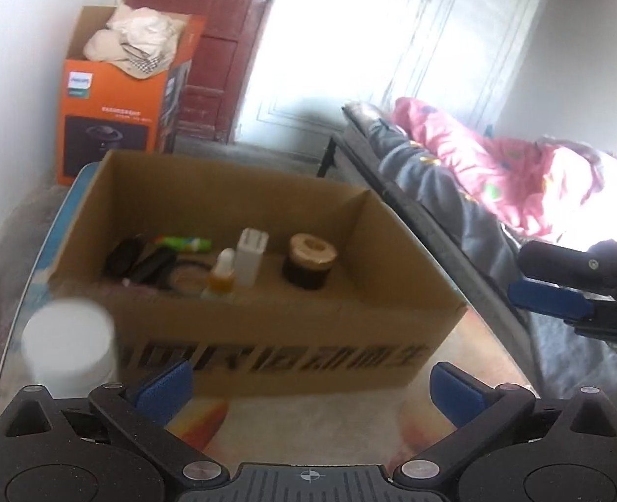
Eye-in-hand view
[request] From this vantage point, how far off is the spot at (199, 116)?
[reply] Around 1.931 metres.
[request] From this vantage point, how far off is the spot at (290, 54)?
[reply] Around 1.826 metres.
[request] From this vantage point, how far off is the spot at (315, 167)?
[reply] Around 2.122 metres.
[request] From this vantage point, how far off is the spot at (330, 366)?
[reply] Around 0.271 metres.
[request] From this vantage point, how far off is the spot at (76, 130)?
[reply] Around 1.117 metres.
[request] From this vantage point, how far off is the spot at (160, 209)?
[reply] Around 0.373 metres.
